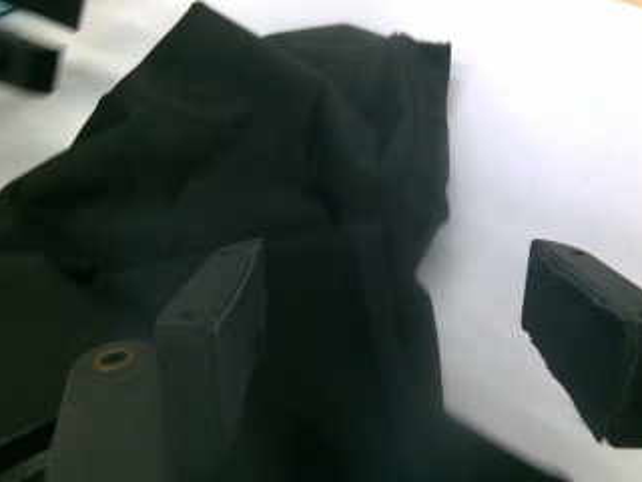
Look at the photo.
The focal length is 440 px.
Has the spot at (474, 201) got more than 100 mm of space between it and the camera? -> Yep
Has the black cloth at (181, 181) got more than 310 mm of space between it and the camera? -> Nope
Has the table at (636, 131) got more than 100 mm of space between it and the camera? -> Yep
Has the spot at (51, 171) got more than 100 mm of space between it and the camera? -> Yep
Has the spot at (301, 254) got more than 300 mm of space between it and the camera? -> Nope
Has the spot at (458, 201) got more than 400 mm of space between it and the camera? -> Nope
